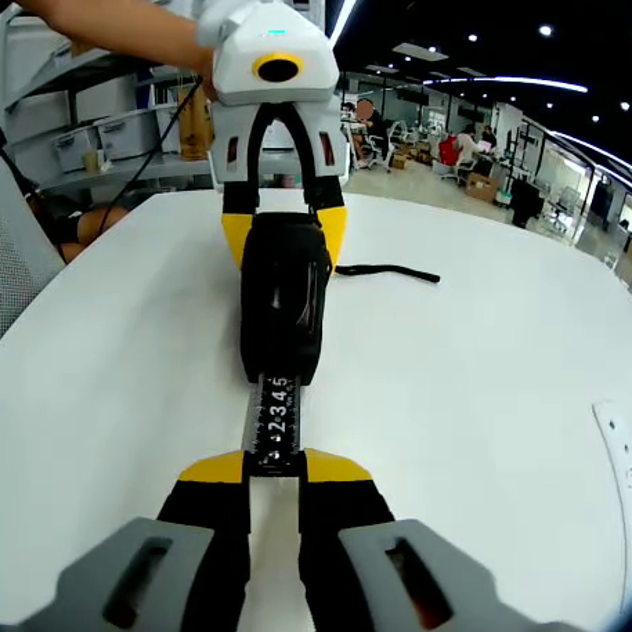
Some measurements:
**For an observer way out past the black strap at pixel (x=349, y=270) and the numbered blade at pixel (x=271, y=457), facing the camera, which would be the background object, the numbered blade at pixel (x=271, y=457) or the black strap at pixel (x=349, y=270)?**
the numbered blade

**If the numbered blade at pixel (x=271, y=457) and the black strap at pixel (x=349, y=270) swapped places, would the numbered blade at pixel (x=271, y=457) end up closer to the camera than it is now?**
no

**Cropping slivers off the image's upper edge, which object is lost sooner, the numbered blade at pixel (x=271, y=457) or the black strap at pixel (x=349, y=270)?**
the black strap

